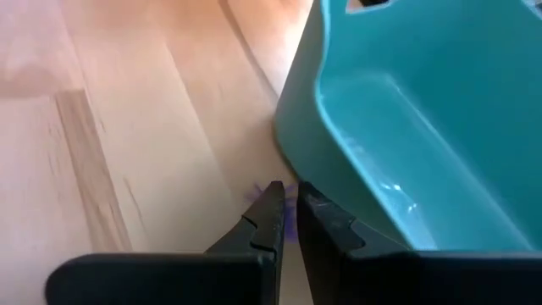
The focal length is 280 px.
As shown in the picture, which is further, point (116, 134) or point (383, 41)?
point (383, 41)

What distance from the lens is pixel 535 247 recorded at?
0.166 m

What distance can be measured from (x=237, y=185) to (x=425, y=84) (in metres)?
0.151

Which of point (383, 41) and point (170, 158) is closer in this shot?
point (170, 158)

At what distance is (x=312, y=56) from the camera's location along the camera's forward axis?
0.298ft

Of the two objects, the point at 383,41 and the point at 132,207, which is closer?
the point at 132,207

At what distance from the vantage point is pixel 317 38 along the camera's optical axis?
0.086 m

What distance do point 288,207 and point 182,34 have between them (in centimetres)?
11.4

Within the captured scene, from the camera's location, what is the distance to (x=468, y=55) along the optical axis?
0.167 m

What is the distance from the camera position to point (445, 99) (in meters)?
0.184

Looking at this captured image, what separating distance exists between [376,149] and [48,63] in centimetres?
17.4

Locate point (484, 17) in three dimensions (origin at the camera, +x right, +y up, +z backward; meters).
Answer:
(0.125, 0.077, -0.156)

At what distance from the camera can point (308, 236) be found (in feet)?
0.284

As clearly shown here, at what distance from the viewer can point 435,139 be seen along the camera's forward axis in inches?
7.36

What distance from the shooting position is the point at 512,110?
16.0 cm

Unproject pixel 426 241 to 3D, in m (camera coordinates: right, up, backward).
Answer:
(0.086, -0.049, -0.148)

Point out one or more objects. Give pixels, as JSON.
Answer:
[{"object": "purple trinket", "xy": [288, 213]}]

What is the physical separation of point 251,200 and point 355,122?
0.085 meters
